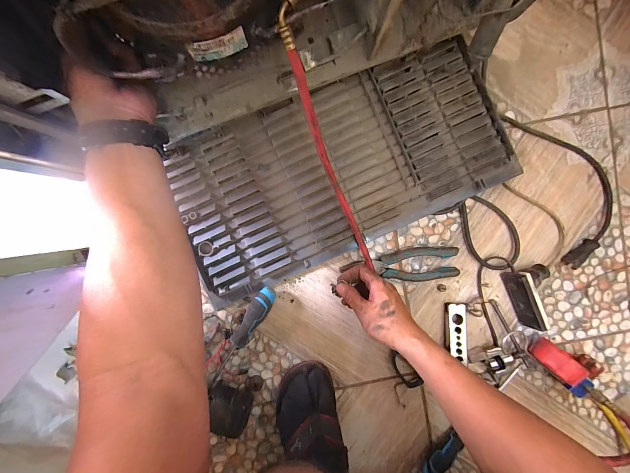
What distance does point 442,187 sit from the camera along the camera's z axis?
1.479 feet

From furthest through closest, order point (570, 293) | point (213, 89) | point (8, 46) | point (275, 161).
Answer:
point (570, 293)
point (275, 161)
point (213, 89)
point (8, 46)

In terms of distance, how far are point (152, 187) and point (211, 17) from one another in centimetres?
16.1

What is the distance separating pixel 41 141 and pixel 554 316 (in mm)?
781

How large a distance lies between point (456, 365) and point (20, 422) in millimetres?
537

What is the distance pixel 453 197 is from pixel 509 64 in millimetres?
248

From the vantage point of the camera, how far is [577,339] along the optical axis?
0.511m

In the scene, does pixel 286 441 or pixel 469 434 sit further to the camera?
pixel 286 441

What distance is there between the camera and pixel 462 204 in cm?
47.5

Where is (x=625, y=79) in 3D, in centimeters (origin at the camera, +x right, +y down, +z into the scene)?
(53.2, -26.8, 48.0)

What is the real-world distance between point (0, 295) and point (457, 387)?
0.534 metres

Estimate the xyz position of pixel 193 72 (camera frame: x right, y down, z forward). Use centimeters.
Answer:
(-15.9, -21.5, 36.7)

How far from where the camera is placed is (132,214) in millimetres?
258

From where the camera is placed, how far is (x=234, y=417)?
44.6 centimetres

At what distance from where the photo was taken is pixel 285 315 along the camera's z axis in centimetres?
49.3

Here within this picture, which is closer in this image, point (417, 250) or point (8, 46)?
point (8, 46)

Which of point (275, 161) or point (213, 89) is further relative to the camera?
point (275, 161)

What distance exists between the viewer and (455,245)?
1.612 feet

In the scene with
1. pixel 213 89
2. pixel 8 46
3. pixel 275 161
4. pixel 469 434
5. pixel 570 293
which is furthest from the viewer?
pixel 570 293

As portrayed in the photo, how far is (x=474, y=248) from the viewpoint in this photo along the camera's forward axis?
1.592ft

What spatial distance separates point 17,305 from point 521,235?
2.344 ft

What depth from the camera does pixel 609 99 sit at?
0.482m

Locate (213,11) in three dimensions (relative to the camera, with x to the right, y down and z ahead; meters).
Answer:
(-0.085, -0.189, 0.236)
